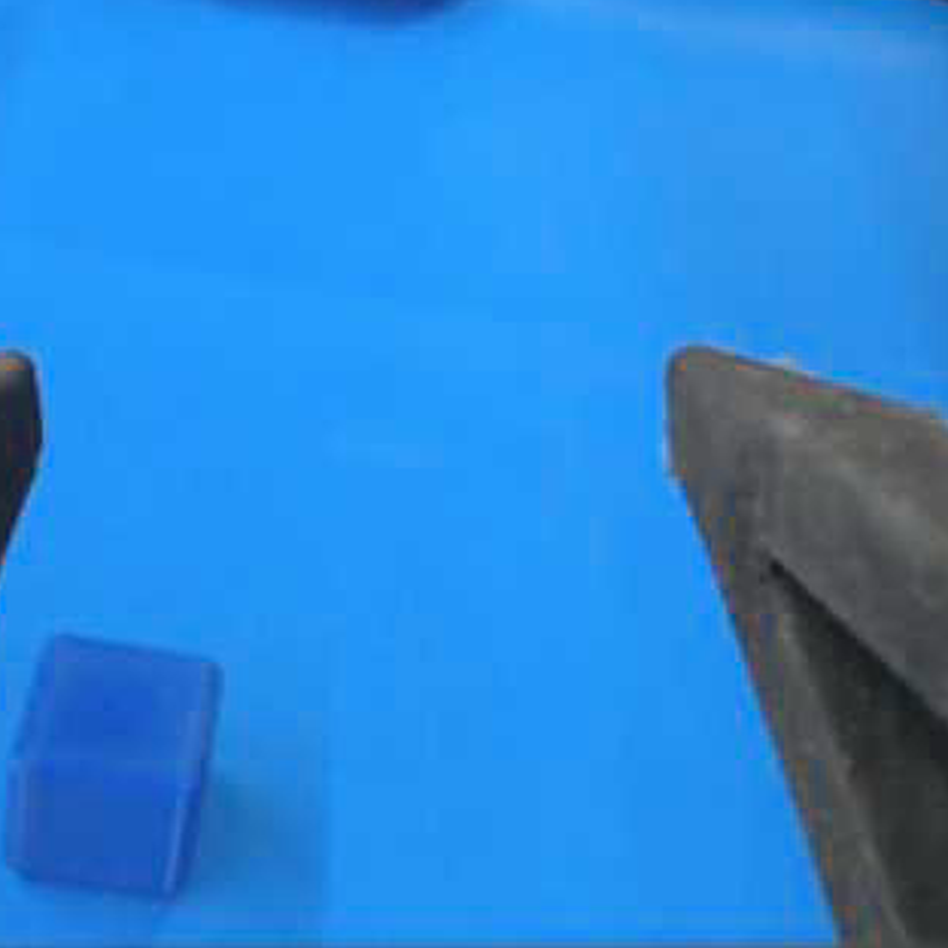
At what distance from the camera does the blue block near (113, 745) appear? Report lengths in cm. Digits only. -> 40.0
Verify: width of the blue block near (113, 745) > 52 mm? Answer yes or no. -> no
